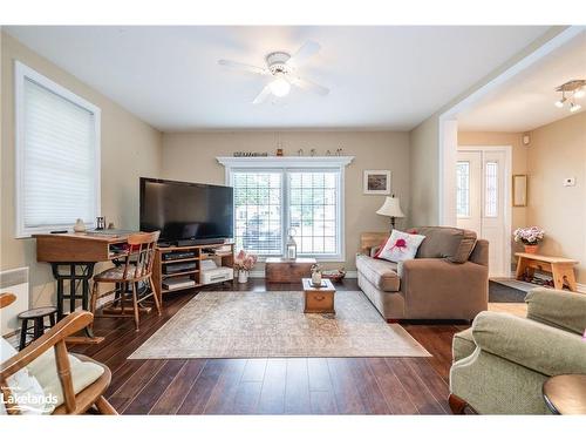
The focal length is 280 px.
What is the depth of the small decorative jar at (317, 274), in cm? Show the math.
Edge pixels: (316, 264), (316, 287)
Real size: about 24.5 cm
Apparent size = 287 - 264 = 23 px
Depth = focal length * real size / apparent size = 280 * 24.5 / 23 = 298.3 cm
